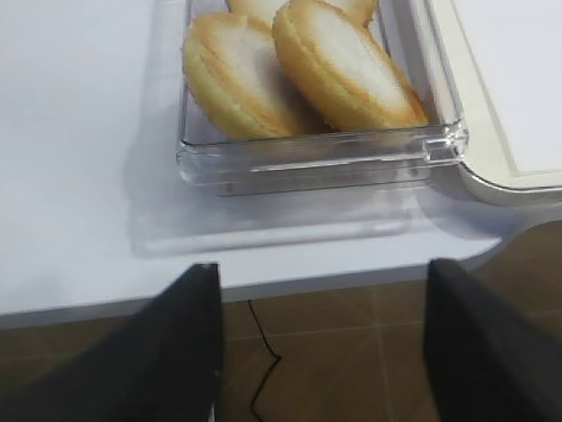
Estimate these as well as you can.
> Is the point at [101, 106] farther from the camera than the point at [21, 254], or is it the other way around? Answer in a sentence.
The point at [101, 106] is further.
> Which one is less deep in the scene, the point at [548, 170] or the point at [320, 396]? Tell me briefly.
Going with the point at [548, 170].
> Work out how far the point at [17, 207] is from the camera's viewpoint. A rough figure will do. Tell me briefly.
Approximately 32 cm.
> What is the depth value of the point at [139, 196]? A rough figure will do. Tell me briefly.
Somewhere near 32 cm.
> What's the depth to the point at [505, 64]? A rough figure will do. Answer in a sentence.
It's roughly 35 cm from the lens.
